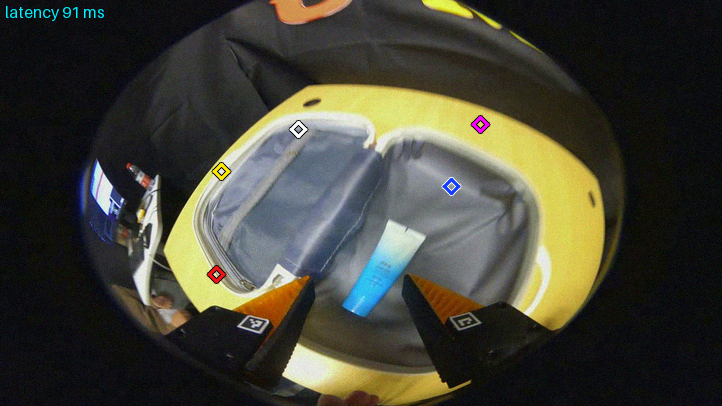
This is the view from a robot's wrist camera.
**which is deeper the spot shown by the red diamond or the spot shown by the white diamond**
The spot shown by the white diamond

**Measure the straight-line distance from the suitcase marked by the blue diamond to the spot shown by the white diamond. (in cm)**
Approx. 25.0 centimeters

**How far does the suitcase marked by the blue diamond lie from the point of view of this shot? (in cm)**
Approx. 21.7 centimeters

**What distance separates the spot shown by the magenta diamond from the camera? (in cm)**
Approx. 26.3 centimeters

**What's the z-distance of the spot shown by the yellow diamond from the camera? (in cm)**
Approx. 21.6 centimeters

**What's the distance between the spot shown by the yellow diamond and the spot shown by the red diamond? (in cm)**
Approx. 17.8 centimeters

